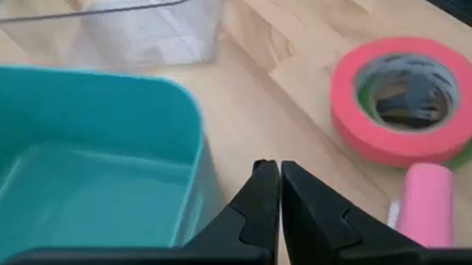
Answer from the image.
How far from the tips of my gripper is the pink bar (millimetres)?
141 mm
